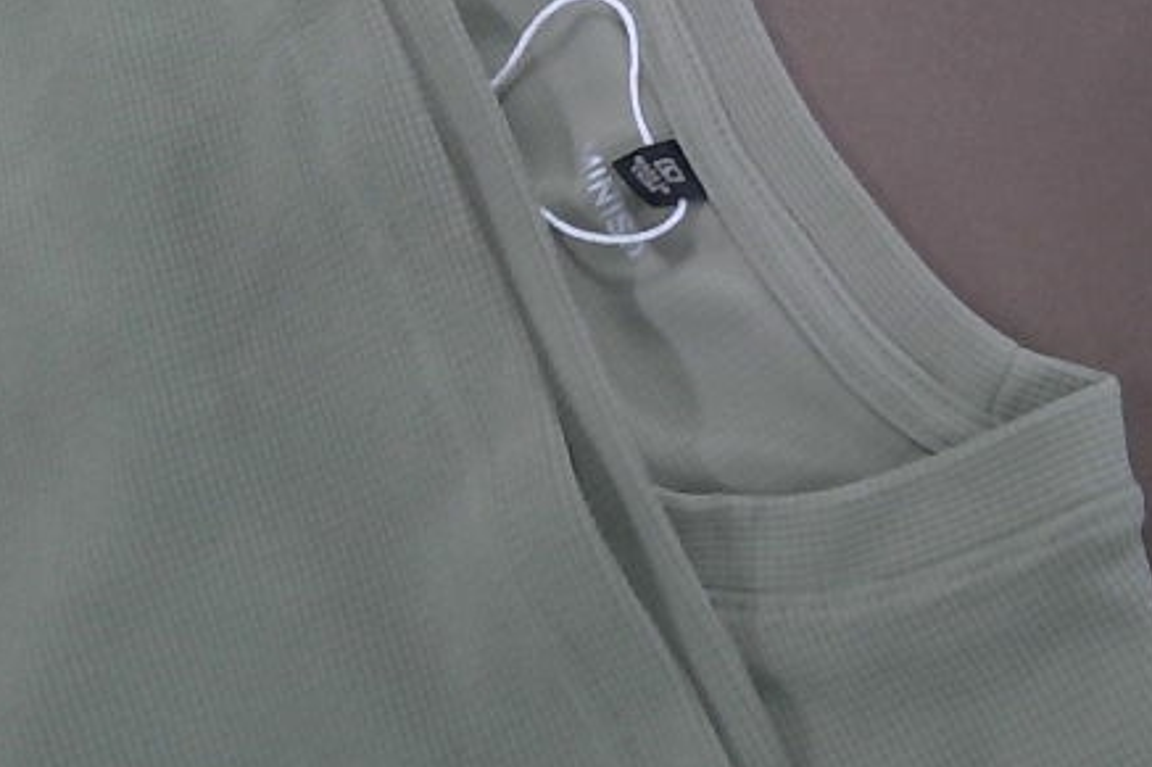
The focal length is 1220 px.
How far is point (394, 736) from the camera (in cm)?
23.1
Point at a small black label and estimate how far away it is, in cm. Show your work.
Location: (657, 172)
Opposite edges: (640, 145), (674, 205)
Size in the image = sqrt((674 - 640)^2 + (205 - 145)^2) = 69 px
Actual size: about 1.4 cm
Depth = focal length * actual size / size in the image = 1220 * 1.4 / 69 = 24.8 cm
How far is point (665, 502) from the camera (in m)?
0.232
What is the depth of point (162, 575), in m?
0.242
